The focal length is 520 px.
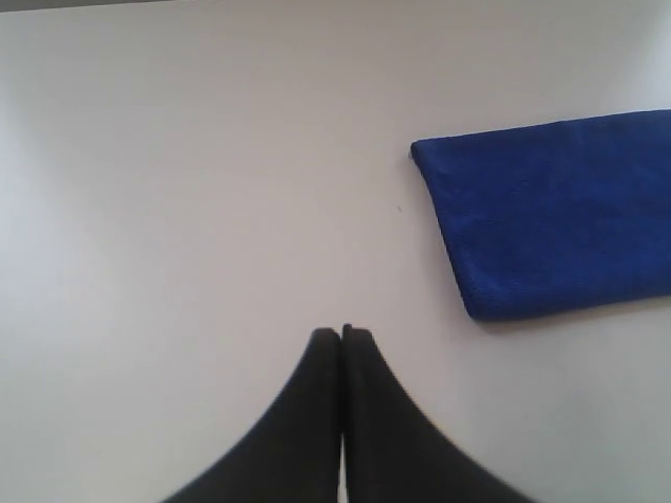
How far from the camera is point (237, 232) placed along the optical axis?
1.417ft

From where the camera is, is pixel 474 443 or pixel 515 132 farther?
pixel 515 132

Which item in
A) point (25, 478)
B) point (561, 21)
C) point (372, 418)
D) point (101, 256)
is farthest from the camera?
point (561, 21)

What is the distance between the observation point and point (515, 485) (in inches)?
12.82

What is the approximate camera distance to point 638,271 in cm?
39.4

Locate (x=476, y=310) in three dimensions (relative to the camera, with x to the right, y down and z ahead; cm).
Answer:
(10.2, 4.3, 38.2)

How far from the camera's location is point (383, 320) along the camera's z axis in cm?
38.7

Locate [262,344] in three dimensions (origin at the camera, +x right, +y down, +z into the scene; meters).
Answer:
(-0.052, 0.066, 0.375)

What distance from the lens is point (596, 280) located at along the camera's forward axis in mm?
390

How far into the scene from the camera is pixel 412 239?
1.408ft

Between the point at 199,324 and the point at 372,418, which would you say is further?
the point at 199,324

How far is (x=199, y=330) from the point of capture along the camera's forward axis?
381 mm

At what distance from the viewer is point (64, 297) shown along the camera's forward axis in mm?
395

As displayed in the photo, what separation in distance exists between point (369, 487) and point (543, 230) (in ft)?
1.28

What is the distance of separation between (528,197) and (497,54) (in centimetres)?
22.0

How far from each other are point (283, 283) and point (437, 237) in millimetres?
132

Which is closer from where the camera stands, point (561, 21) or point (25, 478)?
point (25, 478)

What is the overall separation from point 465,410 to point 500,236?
0.14 metres

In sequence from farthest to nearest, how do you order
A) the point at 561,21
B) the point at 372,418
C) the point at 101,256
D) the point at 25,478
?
the point at 561,21
the point at 101,256
the point at 25,478
the point at 372,418

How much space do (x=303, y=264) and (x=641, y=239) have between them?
26.4cm

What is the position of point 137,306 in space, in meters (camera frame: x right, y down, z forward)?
(-0.147, 0.041, 0.391)

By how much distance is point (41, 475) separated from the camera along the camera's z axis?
12.76 inches

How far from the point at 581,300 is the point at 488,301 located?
0.230 feet
